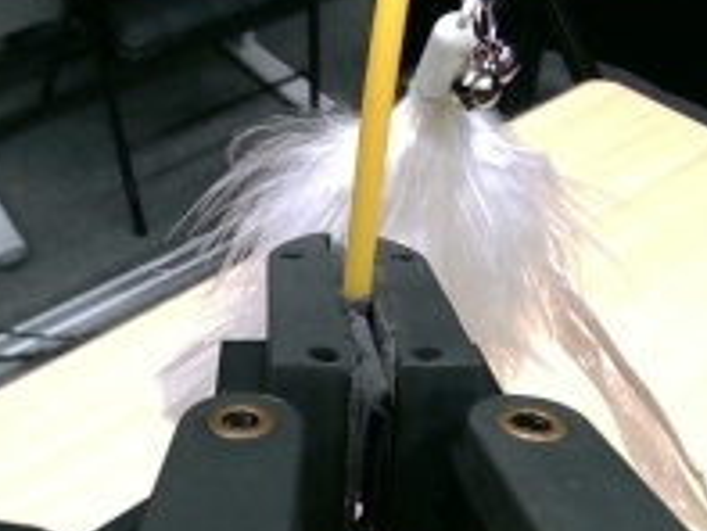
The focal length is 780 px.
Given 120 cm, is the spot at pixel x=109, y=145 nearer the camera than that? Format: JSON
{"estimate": false}
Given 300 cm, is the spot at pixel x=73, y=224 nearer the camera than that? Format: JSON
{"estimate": true}
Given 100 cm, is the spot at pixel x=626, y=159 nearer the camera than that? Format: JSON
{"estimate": true}
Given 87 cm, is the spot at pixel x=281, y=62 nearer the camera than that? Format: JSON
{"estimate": false}
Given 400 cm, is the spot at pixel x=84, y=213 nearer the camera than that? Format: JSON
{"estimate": true}
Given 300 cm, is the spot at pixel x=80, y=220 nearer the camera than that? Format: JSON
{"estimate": true}
